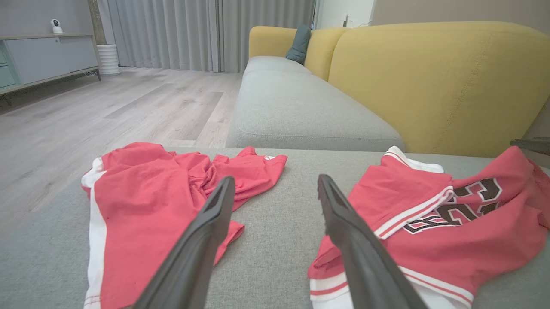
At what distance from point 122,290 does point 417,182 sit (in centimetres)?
35.0

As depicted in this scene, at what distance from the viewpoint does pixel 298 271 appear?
203mm

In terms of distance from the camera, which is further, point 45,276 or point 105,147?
point 105,147

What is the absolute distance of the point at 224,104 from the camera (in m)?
1.899

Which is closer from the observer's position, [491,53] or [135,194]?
[135,194]

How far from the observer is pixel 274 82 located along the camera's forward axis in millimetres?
1074

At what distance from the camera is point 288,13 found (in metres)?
3.119

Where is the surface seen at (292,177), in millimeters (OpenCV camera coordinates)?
(27, 22, 335)

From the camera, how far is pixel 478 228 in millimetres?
218

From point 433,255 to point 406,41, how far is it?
832mm

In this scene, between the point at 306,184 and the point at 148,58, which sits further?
the point at 148,58

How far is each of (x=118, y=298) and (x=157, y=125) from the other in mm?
1440

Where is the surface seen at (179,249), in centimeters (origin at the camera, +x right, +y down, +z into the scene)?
(-3.0, 2.7, 6.4)

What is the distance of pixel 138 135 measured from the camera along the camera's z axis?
1.252 meters

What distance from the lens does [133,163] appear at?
0.999 ft

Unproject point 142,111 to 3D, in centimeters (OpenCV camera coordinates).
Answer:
(-103.5, -41.3, 161.8)

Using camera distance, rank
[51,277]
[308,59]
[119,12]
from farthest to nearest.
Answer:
[119,12]
[308,59]
[51,277]

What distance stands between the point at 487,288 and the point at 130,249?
359 mm

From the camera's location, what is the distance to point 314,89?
99.0 centimetres

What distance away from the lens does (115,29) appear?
9.965ft

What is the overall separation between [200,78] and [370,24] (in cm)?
216.8

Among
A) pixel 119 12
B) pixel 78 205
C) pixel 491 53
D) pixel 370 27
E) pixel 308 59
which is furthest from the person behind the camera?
pixel 119 12
